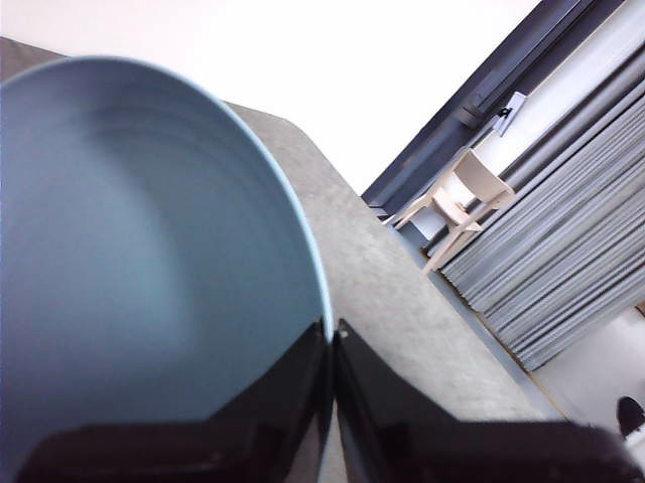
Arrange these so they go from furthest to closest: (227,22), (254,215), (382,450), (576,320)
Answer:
(576,320) > (227,22) > (254,215) > (382,450)

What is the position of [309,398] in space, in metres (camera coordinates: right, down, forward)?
(-0.004, 0.033, 0.096)

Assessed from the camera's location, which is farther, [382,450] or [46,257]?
[46,257]

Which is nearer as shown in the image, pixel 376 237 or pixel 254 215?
pixel 254 215

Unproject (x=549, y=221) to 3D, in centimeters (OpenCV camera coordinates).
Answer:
(142.5, -13.2, 298.9)

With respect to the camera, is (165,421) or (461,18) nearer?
(165,421)

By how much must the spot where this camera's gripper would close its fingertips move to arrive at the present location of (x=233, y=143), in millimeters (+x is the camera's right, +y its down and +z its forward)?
(-33, -61, 23)

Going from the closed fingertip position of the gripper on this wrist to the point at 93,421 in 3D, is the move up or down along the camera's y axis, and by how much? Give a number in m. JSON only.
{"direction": "down", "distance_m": 0.040}

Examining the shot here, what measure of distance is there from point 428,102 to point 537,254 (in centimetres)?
209.1

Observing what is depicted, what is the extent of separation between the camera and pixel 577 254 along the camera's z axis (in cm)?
296.2

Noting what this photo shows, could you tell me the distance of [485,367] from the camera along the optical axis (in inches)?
29.23

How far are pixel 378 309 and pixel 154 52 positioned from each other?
469mm

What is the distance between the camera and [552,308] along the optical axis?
10.110 ft

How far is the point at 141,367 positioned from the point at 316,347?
0.10 metres

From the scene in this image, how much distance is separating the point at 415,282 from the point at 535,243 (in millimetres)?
2558

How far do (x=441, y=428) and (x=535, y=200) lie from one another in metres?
3.24

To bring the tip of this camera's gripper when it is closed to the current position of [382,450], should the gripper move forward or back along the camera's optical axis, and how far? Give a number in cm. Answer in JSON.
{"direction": "back", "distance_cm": 6.3}

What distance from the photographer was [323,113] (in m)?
1.01

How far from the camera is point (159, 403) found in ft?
0.56

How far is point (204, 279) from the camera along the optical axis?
0.17 m

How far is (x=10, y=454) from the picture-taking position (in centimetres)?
16.8

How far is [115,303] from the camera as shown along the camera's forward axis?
0.581 ft

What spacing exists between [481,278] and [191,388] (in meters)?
3.26

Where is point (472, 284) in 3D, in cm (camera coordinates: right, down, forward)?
(101.0, 30.1, 326.5)

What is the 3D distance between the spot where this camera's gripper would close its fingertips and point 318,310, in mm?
10

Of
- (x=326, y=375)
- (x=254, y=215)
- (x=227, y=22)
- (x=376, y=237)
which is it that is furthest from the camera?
(x=376, y=237)

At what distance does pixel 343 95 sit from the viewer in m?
1.01
